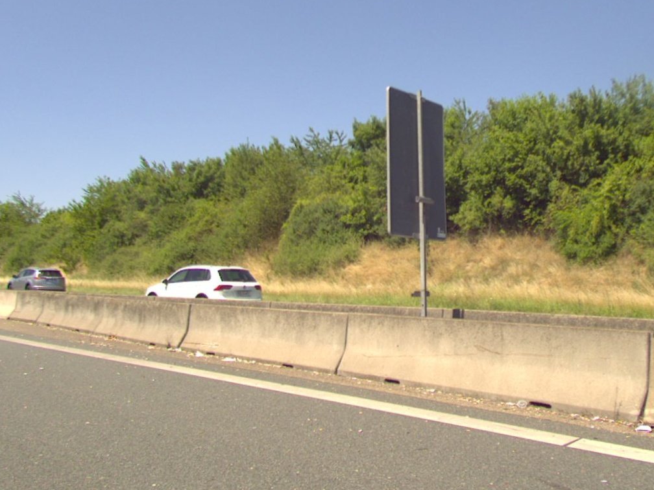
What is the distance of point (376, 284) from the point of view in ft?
123

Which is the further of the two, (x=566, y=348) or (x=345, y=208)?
(x=345, y=208)

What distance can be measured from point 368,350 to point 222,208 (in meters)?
48.5

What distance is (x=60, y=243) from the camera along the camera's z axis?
73.8 m

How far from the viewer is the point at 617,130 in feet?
110

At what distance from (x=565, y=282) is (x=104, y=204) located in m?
51.2

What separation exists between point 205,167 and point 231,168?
10.5 metres

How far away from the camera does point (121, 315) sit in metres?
13.8

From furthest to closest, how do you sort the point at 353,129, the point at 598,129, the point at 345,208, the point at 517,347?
the point at 353,129 → the point at 345,208 → the point at 598,129 → the point at 517,347

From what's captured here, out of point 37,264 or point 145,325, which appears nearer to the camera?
point 145,325

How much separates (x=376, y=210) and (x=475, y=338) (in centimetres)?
3663

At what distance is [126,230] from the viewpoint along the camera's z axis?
65154 mm

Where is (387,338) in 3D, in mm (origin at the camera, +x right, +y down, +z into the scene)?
(772, 1138, 8103)

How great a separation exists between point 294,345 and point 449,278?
2626cm

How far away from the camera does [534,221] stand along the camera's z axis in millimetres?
34439

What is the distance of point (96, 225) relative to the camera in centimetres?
6829

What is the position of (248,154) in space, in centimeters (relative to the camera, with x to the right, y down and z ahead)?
(-714, -810, 6029)

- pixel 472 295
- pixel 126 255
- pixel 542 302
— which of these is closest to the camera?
pixel 542 302

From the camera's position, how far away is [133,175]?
3048 inches

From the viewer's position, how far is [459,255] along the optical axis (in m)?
36.8

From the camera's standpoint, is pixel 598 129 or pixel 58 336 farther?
pixel 598 129

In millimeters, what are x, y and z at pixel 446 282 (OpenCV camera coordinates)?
(6474, 1993, 34712)

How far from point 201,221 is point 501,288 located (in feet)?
101
